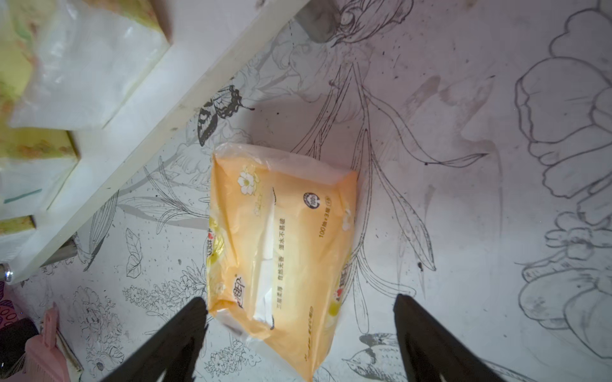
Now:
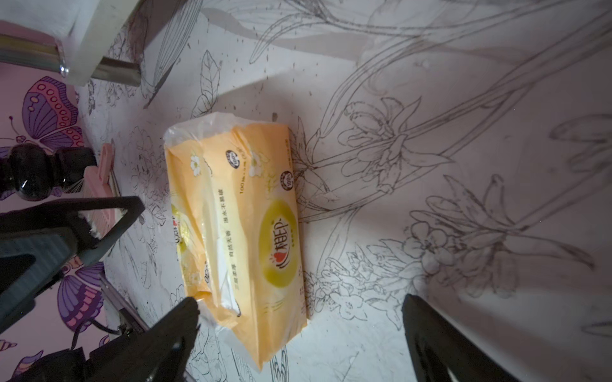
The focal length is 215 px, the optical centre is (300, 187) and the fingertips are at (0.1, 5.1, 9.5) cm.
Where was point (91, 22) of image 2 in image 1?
[43, 248]
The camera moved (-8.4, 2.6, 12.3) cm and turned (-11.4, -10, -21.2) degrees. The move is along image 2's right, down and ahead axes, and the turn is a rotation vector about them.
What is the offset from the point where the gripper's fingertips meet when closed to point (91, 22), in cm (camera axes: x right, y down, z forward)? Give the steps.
Match in image 1: (43, 248)
Lens distortion: small, but non-square pixels can throw off triangulation
Depth by eye: about 15.1 cm
Right of the camera: about -14.8 cm
Down from the camera: about -10.9 cm
From the fingertips = (right, down, depth) - fingertips = (-14.8, -10.9, 15.1) - (0.1, 5.1, 9.5) = (-14.9, -16.0, 5.6) cm
Between the fingers? no
